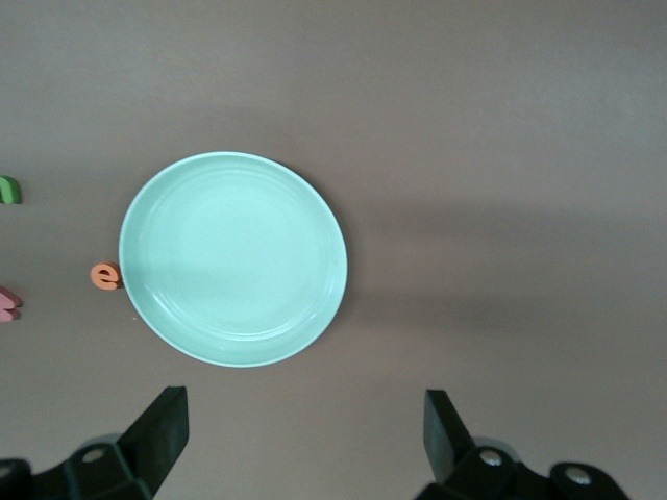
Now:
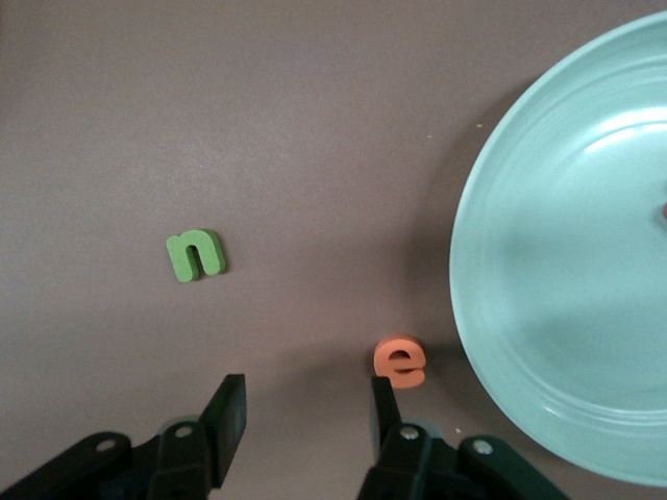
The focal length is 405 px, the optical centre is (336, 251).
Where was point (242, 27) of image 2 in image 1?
[45, 73]
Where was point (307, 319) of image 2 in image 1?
[62, 241]
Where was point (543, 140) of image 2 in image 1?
[190, 188]
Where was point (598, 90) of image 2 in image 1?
[218, 173]
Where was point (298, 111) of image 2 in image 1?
[72, 131]
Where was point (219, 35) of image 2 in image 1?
[31, 73]
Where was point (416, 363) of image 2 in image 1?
[112, 278]
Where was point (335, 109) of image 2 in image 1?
[92, 137]
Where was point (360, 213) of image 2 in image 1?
[98, 195]
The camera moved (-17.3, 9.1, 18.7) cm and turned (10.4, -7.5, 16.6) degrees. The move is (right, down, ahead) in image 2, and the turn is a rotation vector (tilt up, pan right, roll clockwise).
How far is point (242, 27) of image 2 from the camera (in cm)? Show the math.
In image 1: (45, 73)
Lens distortion: small
Corrected for the turn = (45, 73) rotated by (-10.4, 7.5, -16.6) degrees = (105, 236)
Disparity in y = 236 - 27 = 209 px
Pixels from centre = 236 - 251 = -15 px
Depth = (focal length · move down - pixels from centre · move ahead) / disparity = (405 · 9.1 - (-15) · 18.7) / 209 = (3685.5 - (-280.5)) / 209 = 3966 / 209 = 19.0 cm
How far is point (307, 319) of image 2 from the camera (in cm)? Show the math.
In image 1: (62, 241)
Lens distortion: small
Corrected for the turn = (62, 241) rotated by (-10.4, 7.5, -16.6) degrees = (145, 380)
Disparity in x = 145 - 307 = -162 px
Pixels from centre = 145 - 336 = -191 px
Depth = (focal length · move right - pixels from centre · move ahead) / disparity = (405 · (-17.3) - (-191) · 18.7) / (-162) = (-7006.5 - (-3571.7)) / (-162) = -3434.8 / (-162) = 21.2 cm
